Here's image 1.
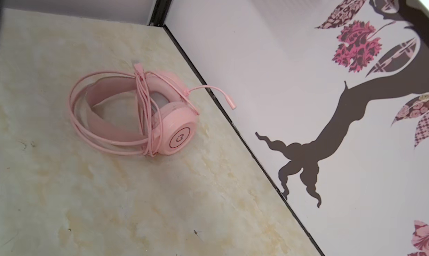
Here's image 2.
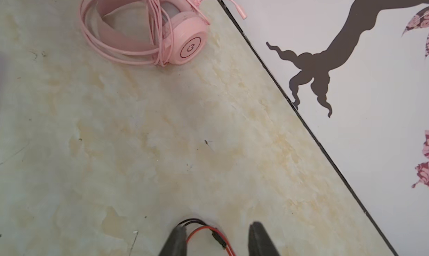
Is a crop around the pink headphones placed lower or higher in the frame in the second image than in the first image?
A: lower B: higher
B
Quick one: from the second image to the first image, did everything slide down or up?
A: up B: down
B
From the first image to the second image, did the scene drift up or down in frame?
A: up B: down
A
